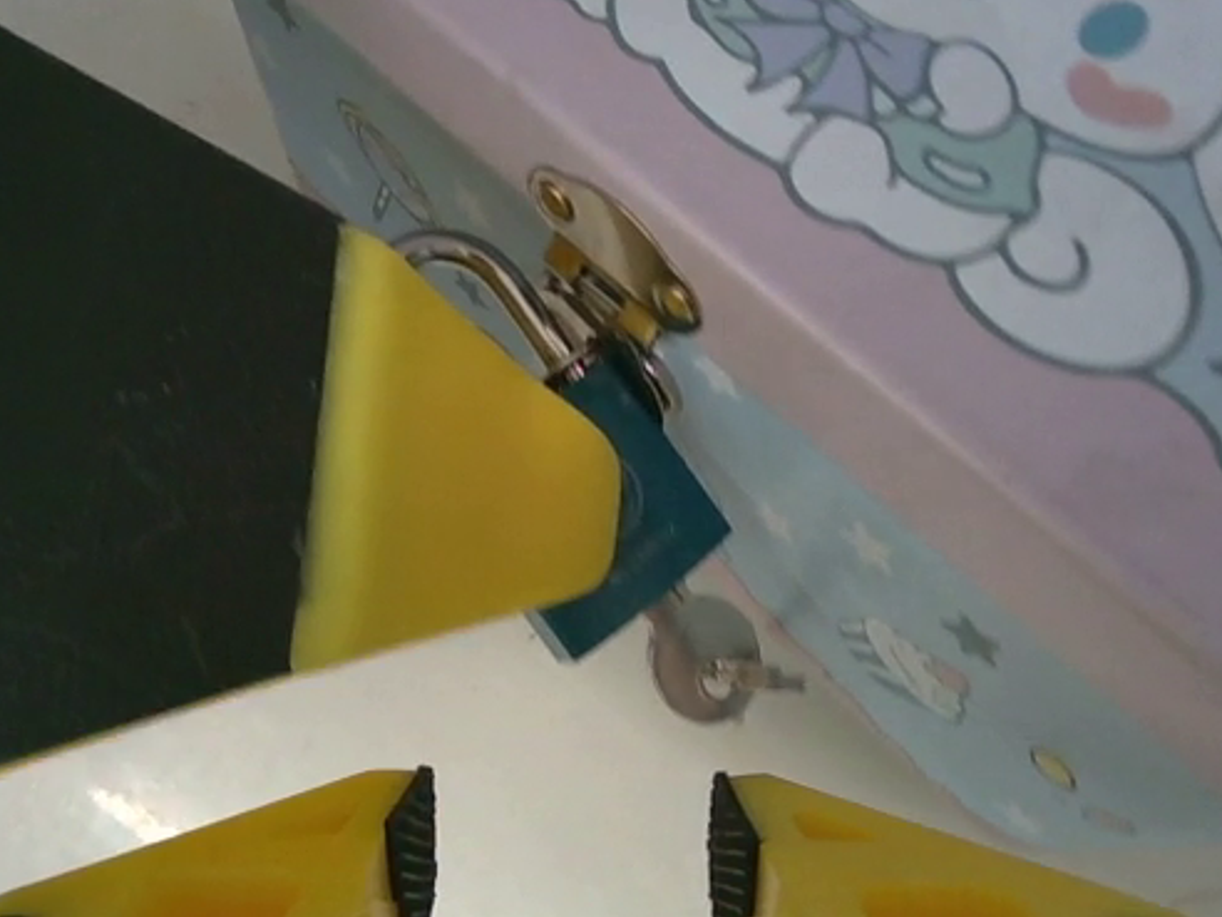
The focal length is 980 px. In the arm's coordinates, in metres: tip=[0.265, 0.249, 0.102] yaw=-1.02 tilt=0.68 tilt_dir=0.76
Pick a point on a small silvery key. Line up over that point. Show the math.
Small silvery key: pixel (706, 674)
Spot straight below the gripper: (649, 748)
Error right in the picture ≈ 0.011 m
Error up in the picture ≈ 0.013 m
Picture right, in the arm's axes = (cos(yaw), sin(yaw)) = (cos(-1.02), sin(-1.02)) = (0.523, -0.852)
Picture up, in the arm's axes = (-sin(yaw), cos(yaw)) = (0.852, 0.523)
Move = error right · picture right + error up · picture up = 0.011 · (0.523, -0.852) + 0.013 · (0.852, 0.523) = (0.017, -0.003) m
Target = tip + move = (0.265, 0.249) + (0.017, -0.003) = (0.282, 0.246) m
Length of the move = √(0.017² + (-0.003)²) = 0.017 m
Lined up before the move (within 0.02 m)? 0.017 < 0.02, so yes
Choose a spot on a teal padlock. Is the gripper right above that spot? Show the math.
Teal padlock: pixel (656, 525)
Spot straight below the gripper: (649, 748)
Error right in the picture ≈ 0.008 m
Error up in the picture ≈ 0.030 m
Picture right, in the arm's axes = (cos(yaw), sin(yaw)) = (cos(-1.02), sin(-1.02)) = (0.523, -0.852)
Picture up, in the arm's axes = (-sin(yaw), cos(yaw)) = (0.852, 0.523)
Move = error right · picture right + error up · picture up = 0.008 · (0.523, -0.852) + 0.030 · (0.852, 0.523) = (0.030, 0.009) m
Target = tip + move = (0.265, 0.249) + (0.030, 0.009) = (0.295, 0.258) m
Length of the move = √(0.030² + 0.009²) = 0.031 m
Lined up (within 0.02 m)? 0.031 ≥ 0.02, so no
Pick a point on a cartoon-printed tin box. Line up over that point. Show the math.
Cartoon-printed tin box: pixel (937, 197)
Spot straight below the gripper: (649, 748)
Error right in the picture ≈ 0.035 m
Error up in the picture ≈ 0.056 m
Picture right, in the arm's axes = (cos(yaw), sin(yaw)) = (cos(-1.02), sin(-1.02)) = (0.523, -0.852)
Picture up, in the arm's axes = (-sin(yaw), cos(yaw)) = (0.852, 0.523)
Move = error right · picture right + error up · picture up = 0.035 · (0.523, -0.852) + 0.056 · (0.852, 0.523) = (0.066, -0.001) m
Target = tip + move = (0.265, 0.249) + (0.066, -0.001) = (0.331, 0.248) m
Length of the move = √(0.066² + (-0.001)²) = 0.066 m
Lined up before the move (within 0.02 m)? 0.066 ≥ 0.02, so no
